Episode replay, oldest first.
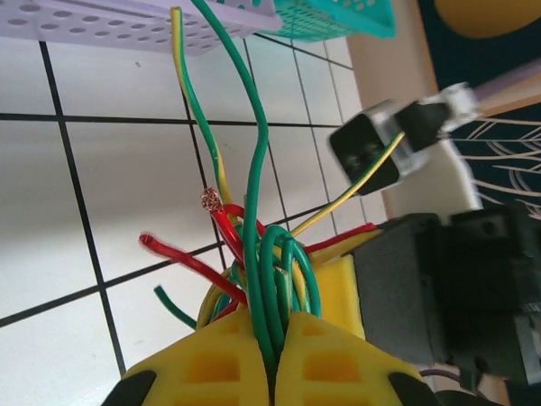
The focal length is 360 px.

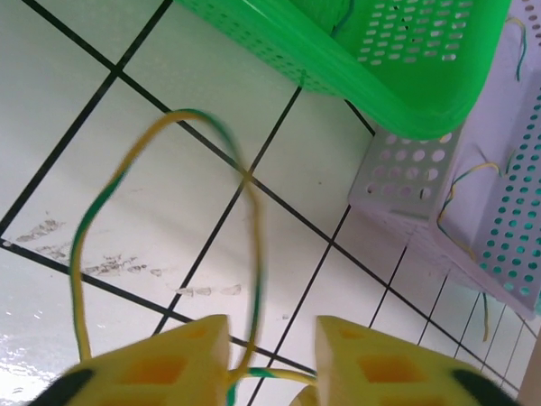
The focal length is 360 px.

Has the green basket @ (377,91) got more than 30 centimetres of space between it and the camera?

no

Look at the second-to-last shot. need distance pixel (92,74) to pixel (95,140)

4.4 centimetres

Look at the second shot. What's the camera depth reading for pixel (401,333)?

37.6 centimetres

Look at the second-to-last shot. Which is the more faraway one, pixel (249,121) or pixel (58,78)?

pixel (249,121)

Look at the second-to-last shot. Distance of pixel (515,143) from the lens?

53.6 centimetres

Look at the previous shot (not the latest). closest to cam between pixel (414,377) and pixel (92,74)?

pixel (414,377)

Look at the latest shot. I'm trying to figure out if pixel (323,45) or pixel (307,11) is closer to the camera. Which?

pixel (323,45)

